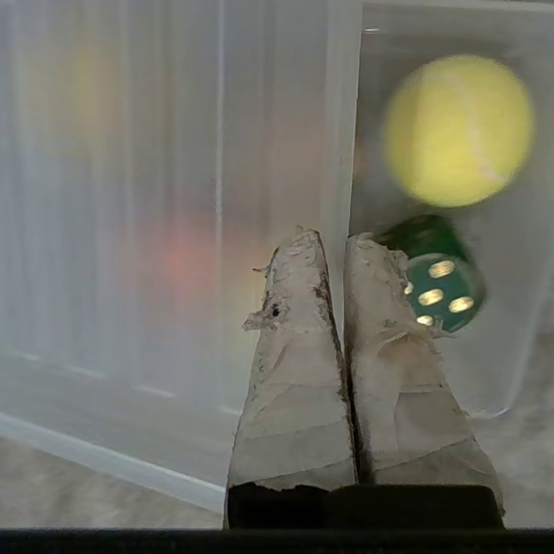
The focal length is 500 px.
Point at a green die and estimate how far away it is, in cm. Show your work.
Location: (438, 284)
Edge pixels: (411, 217), (463, 327)
Apparent span = √((463 − 411)² + (327 − 217)²) = 122 px
Real span ≈ 6.5 cm
Distance = focal length × real span / apparent span = 500 × 6.5 / 122 = 26.6 cm
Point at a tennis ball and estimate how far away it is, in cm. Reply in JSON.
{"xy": [458, 129], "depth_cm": 21.6}
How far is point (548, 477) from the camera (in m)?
0.354
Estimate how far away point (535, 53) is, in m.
0.253
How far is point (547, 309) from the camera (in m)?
0.306
